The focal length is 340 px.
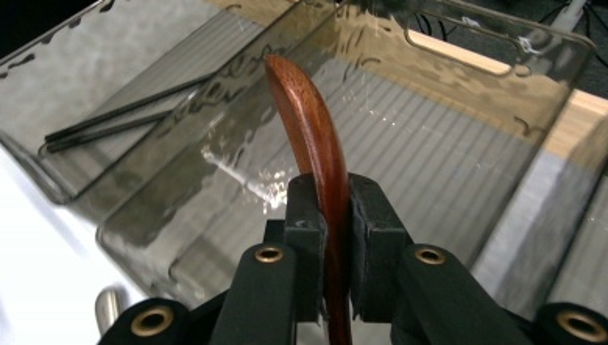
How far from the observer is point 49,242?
0.832 ft

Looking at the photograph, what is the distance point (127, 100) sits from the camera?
1.057ft

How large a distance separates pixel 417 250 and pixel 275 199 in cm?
18.8

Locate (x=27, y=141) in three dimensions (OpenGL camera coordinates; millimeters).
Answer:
(-239, 27, -285)

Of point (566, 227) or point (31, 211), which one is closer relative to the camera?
point (566, 227)

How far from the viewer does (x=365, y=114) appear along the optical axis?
0.28 meters

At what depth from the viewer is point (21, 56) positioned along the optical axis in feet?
0.84

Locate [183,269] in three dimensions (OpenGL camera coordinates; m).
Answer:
(-0.083, -0.067, -0.231)

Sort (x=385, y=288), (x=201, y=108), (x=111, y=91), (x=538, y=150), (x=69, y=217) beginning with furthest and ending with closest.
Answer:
(x=111, y=91), (x=69, y=217), (x=538, y=150), (x=201, y=108), (x=385, y=288)

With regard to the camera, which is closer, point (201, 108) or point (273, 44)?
point (201, 108)

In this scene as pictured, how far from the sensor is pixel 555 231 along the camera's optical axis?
8.59 inches

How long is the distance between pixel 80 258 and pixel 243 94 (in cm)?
17.0

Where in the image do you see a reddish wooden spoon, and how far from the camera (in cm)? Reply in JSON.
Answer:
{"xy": [317, 144], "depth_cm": 8.5}

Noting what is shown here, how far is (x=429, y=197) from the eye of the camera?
239mm

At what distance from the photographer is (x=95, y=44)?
295mm

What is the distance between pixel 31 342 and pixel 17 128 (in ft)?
0.56

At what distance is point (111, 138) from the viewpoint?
0.982ft

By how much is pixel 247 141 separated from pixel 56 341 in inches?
7.31
